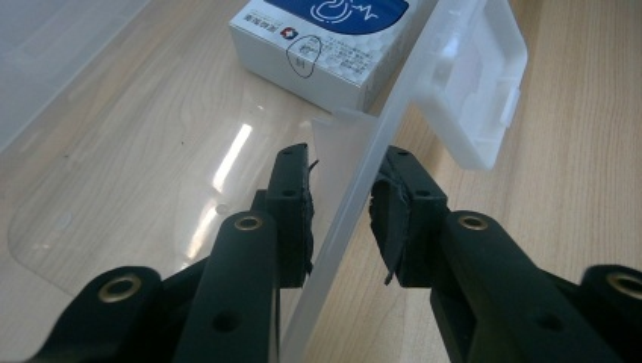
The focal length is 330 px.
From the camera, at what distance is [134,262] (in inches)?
6.74

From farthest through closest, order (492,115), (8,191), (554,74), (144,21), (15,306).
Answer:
1. (144,21)
2. (554,74)
3. (8,191)
4. (15,306)
5. (492,115)

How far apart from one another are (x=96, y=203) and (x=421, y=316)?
0.186m

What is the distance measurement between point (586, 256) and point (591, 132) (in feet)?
0.257

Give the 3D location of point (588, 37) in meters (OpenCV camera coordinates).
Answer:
(0.184, -0.100, 0.225)

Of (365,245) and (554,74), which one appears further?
(554,74)

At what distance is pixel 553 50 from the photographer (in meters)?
0.221

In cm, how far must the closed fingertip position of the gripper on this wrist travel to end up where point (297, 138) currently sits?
9.5

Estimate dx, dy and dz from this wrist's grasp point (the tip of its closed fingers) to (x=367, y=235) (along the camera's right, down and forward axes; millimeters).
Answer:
(19, 33, 65)

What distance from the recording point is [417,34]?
20.5cm

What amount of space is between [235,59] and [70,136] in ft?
0.377

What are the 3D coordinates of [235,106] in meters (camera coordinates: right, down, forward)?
(-0.055, -0.048, 0.209)

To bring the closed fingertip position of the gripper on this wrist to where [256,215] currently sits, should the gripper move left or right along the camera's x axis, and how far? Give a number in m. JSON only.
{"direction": "left", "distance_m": 0.020}

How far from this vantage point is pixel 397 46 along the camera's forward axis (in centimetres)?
18.8

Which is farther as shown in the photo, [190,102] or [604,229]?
[190,102]

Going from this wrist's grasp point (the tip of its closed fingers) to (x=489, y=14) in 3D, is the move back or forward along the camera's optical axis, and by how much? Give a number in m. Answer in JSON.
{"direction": "forward", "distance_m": 0.024}

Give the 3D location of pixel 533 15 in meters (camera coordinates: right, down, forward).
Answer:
(0.153, -0.120, 0.234)

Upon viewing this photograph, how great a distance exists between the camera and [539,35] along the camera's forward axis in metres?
0.227

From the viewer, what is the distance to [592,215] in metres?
0.174

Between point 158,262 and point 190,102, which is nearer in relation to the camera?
point 158,262

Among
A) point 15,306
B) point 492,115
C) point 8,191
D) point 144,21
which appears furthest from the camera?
point 144,21

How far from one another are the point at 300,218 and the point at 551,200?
16.2 centimetres

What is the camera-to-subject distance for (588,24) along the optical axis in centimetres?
22.9

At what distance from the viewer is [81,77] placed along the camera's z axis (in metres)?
0.224

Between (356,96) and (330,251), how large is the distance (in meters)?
0.113

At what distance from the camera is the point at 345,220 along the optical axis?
0.083 metres

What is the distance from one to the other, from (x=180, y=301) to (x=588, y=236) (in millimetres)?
196
